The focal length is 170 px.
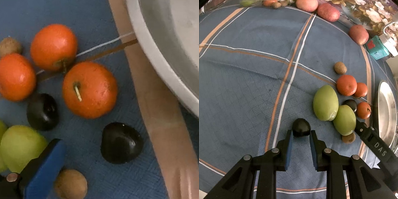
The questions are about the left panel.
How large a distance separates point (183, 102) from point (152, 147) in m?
0.044

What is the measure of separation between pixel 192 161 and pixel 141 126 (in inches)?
1.68

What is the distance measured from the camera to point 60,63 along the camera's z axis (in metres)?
0.122

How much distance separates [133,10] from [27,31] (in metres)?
0.117

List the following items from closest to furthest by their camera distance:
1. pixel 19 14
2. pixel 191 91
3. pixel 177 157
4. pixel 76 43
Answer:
pixel 191 91 < pixel 177 157 < pixel 76 43 < pixel 19 14

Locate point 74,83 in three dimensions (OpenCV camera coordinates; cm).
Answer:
(-1.5, -0.9, 10.4)

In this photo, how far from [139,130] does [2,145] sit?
10.1 cm

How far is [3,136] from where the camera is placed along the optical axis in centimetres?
11.4

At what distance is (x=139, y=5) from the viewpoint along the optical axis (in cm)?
9.2

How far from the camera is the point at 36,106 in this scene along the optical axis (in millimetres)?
121

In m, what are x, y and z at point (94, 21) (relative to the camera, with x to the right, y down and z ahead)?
(-0.006, -0.063, 0.133)

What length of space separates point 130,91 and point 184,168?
65 mm

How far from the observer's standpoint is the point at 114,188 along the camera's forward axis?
113mm

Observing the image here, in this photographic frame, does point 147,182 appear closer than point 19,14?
Yes

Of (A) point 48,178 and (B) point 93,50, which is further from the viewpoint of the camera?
(B) point 93,50

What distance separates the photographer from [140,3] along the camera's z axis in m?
0.092

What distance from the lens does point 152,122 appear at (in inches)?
4.33

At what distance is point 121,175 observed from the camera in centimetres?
11.3

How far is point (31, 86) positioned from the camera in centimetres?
13.3

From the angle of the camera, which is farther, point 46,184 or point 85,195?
point 85,195

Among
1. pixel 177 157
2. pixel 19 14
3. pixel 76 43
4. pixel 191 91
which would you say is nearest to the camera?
pixel 191 91

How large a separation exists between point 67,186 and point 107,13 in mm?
133

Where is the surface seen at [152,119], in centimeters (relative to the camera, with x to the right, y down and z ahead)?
(3.5, 1.3, 11.0)
